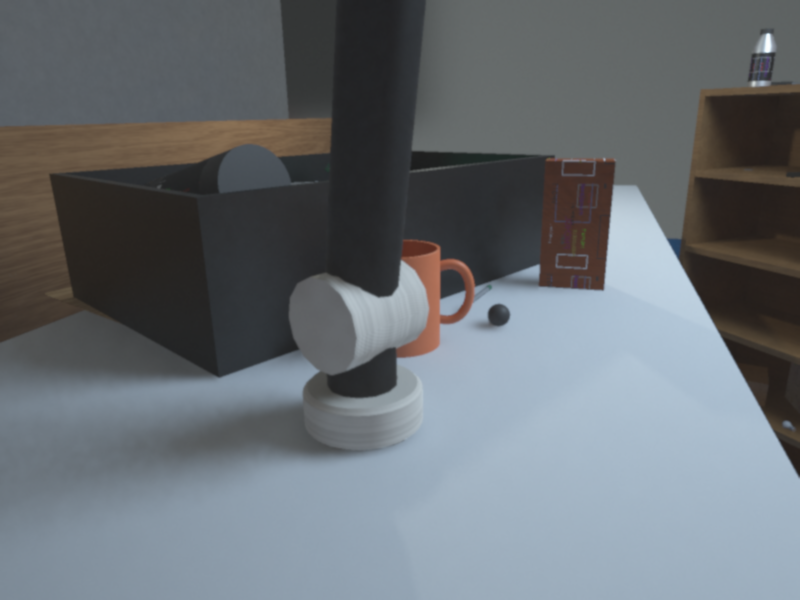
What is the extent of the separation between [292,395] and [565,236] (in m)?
0.456

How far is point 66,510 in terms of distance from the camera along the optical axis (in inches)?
14.55

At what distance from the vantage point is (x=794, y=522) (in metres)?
0.346

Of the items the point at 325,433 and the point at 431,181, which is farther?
the point at 431,181

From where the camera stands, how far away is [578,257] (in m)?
0.795

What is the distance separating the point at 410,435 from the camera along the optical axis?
0.440 meters

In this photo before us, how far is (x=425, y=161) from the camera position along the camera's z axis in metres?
1.080

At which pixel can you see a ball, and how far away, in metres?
[498,315], 0.659 metres

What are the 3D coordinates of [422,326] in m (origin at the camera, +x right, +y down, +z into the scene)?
(0.017, 0.020, 0.449)

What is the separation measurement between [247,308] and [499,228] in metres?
0.418

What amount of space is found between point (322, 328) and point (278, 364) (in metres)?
0.187

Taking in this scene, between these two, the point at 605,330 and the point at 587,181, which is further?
the point at 587,181

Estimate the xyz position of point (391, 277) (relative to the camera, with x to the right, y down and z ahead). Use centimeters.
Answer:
(-0.6, -1.6, 41.2)

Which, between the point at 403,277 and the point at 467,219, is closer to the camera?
the point at 403,277

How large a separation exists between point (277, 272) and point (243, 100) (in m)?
5.042

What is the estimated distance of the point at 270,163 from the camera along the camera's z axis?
0.620 m

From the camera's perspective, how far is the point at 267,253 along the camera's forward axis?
1.848 feet

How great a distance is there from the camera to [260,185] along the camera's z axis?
611 millimetres
